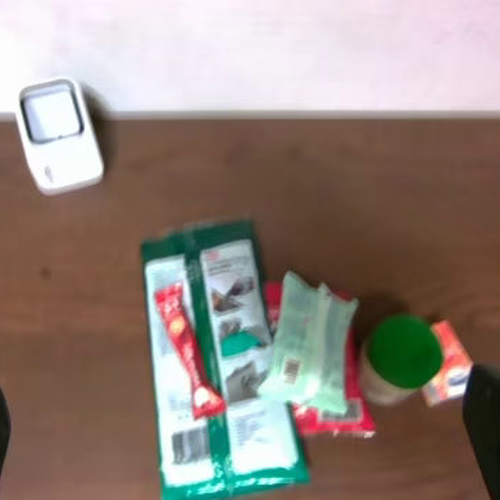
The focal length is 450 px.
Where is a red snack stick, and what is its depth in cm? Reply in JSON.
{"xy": [209, 404], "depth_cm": 44.0}
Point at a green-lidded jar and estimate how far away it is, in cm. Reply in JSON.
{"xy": [400, 363], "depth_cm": 41.3}
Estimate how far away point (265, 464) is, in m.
0.413
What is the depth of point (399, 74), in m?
0.618
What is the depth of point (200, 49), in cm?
58.7
